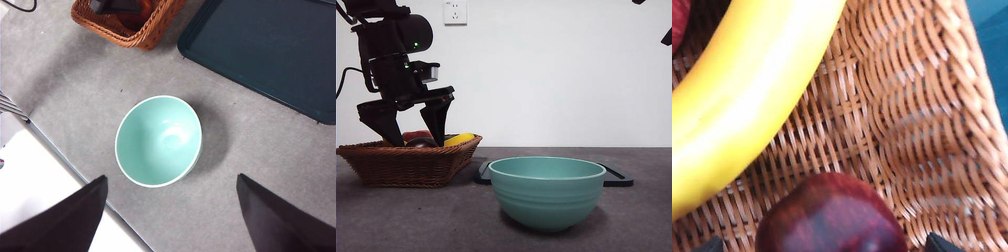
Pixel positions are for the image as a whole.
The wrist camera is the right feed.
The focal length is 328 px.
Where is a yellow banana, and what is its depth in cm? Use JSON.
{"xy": [712, 127], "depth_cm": 12.5}
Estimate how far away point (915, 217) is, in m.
0.173
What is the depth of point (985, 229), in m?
0.137
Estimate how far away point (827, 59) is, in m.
0.175
